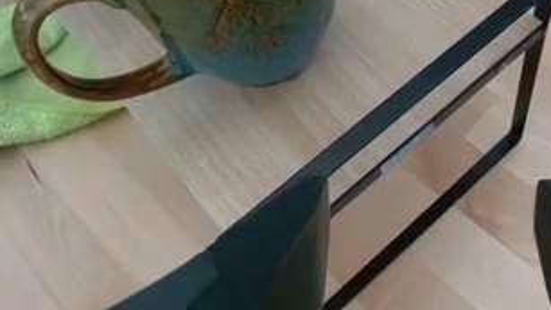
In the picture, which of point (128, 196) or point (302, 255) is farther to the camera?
point (128, 196)

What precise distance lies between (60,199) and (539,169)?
366mm

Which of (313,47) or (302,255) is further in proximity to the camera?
(313,47)

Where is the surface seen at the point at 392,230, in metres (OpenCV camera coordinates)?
(0.083, 0.053, 0.413)

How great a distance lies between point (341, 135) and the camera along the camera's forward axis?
0.951ft

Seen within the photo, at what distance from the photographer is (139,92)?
292 mm

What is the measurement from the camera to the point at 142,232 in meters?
0.463

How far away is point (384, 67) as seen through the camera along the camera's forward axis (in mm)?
297

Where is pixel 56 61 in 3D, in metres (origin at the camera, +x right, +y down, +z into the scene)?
(-0.188, -0.084, 0.551)

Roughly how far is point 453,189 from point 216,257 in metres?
0.362

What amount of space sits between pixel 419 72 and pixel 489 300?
17.8 centimetres

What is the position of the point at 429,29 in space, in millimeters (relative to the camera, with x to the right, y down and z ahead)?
(83, -68, 303)

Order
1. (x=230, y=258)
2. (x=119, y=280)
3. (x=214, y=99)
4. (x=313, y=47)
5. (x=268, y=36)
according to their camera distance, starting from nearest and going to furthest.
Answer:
(x=230, y=258) < (x=268, y=36) < (x=313, y=47) < (x=214, y=99) < (x=119, y=280)

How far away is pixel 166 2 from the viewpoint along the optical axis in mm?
226

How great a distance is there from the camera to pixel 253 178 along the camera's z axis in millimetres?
293

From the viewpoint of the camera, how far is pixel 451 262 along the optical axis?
0.394 m

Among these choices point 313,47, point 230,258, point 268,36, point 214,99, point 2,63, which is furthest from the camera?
point 2,63

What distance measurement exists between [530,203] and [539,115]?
0.073m

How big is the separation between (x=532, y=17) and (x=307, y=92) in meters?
0.127

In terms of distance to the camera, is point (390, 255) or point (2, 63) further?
point (2, 63)

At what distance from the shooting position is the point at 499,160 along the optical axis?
0.414 m

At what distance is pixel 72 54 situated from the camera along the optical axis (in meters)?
0.547

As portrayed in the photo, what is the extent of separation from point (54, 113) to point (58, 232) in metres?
0.099
